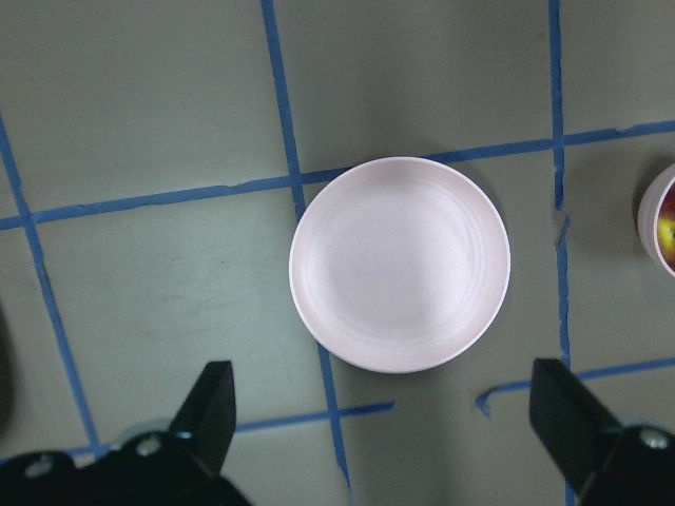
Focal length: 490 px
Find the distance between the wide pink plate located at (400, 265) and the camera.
17.9 inches

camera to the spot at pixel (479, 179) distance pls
17.6 inches

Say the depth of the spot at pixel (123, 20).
15.7 inches

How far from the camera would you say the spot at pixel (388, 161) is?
16.2 inches

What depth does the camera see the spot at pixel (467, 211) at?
17.3 inches

